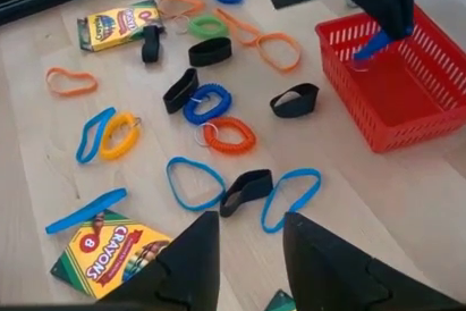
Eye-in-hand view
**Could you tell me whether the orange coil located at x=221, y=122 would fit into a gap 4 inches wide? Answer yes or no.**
Yes

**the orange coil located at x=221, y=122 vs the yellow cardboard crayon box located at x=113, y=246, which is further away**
The orange coil

